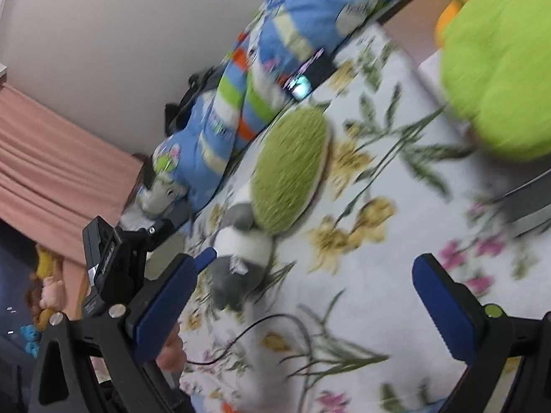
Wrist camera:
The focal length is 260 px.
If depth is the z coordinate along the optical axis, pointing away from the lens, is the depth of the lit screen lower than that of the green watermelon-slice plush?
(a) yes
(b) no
(b)
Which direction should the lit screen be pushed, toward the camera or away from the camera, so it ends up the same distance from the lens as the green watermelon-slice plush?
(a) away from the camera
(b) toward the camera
(b)
